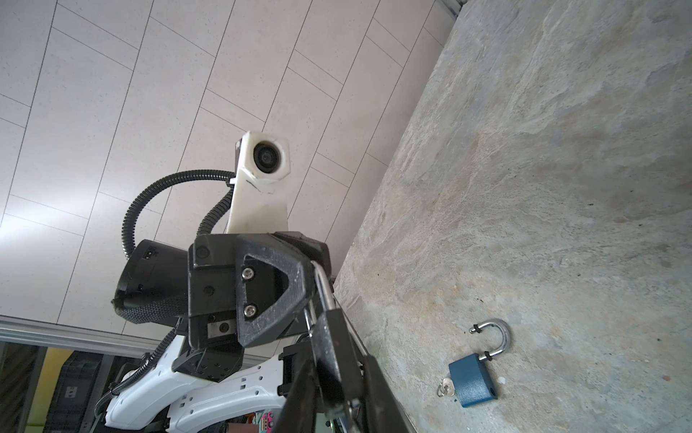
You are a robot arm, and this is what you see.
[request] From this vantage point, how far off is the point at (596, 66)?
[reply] 28.6 cm from the camera.
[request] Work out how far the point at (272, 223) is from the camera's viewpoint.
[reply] The point at (272, 223) sits about 19.1 cm away.
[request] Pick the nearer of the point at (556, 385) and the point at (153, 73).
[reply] The point at (556, 385) is the nearer one.
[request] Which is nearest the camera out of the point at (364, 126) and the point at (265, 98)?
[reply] The point at (265, 98) sits closer.
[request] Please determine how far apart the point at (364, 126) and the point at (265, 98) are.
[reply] Approximately 24.8 cm.
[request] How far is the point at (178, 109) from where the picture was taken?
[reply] I'd say 50.4 cm.
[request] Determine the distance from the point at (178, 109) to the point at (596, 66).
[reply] It's about 66.9 cm.
